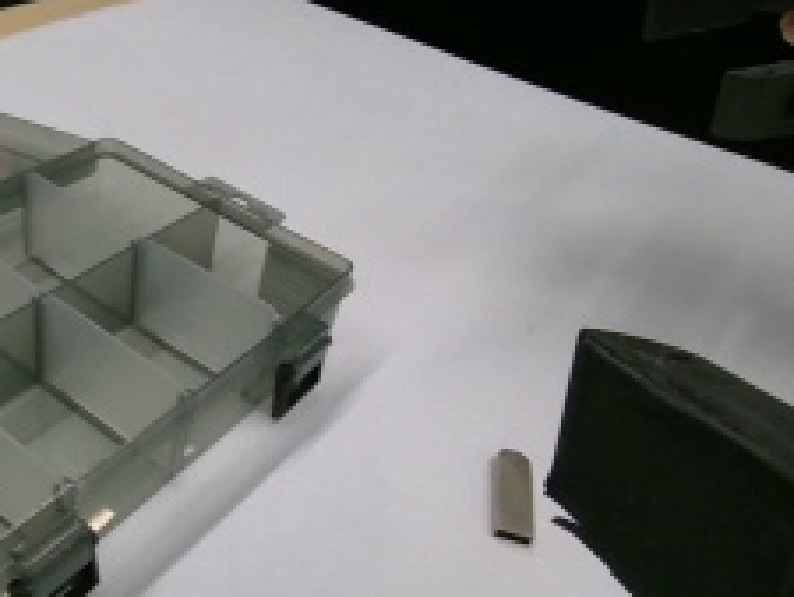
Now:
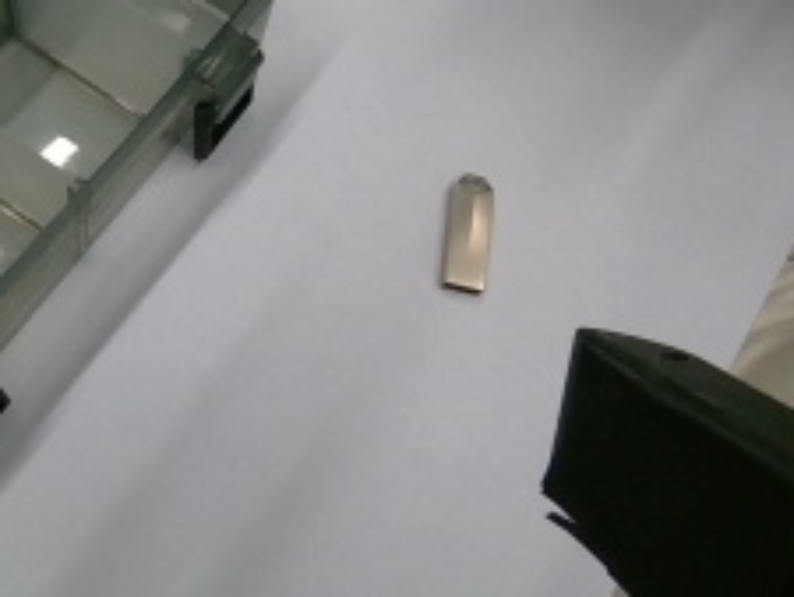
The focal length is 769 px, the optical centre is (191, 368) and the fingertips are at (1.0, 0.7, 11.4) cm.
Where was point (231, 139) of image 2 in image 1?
[301, 407]
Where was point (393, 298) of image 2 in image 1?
[450, 539]
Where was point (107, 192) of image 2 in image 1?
[205, 416]
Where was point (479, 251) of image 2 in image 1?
[523, 508]
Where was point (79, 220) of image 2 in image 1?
[182, 430]
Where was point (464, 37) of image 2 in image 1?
[491, 356]
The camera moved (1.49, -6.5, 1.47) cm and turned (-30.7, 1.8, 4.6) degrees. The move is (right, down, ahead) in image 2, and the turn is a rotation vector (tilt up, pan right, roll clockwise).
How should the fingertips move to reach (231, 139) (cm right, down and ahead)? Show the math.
In image 1: (301, 407)
Lens distortion: small
Corrected for the turn = (301, 407) rotated by (30.7, -1.8, -4.6) degrees = (273, -46)
Shift in y = -46 - 139 = -185 px
Pixels from centre = -46 - 368 = -414 px
Depth = (focal length * move down - pixels from centre * move ahead) / shift = (769 * (-6.5) - (-414) * 1.47) / (-185) = (-4998.5 - (-608.58)) / (-185) = -4389.92 / (-185) = 23.7 cm
Right of the camera = (x - centre x) * depth / focal length = (231 - 191) * 23.7 / 769 = 1.2 cm
Down from the camera = (y - centre y) * depth / focal length = (139 - 368) * 23.7 / 769 = -7.1 cm
From the fingertips = (right, down, depth) - fingertips = (1.2, -7.1, 23.7) - (1.0, 0.7, 11.4) = (0.2, -7.8, 12.3) cm
Between the fingers? no
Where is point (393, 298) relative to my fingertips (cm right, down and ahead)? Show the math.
In image 1: (450, 539)
Lens distortion: small
Corrected for the turn = (450, 539) rotated by (30.7, -1.8, -4.6) degrees = (427, 95)
Shift in y = 95 - 298 = -203 px
Pixels from centre = 95 - 368 = -273 px
Depth = (focal length * move down - pixels from centre * move ahead) / shift = (769 * (-6.5) - (-273) * 1.47) / (-203) = (-4998.5 - (-401.31)) / (-203) = -4597.19 / (-203) = 22.6 cm
Right of the camera = (x - centre x) * depth / focal length = (393 - 191) * 22.6 / 769 = 5.9 cm
Down from the camera = (y - centre y) * depth / focal length = (298 - 368) * 22.6 / 769 = -2.1 cm
From the fingertips = (right, down, depth) - fingertips = (5.9, -2.1, 22.6) - (1.0, 0.7, 11.4) = (4.9, -2.8, 11.2) cm
Between the fingers? no
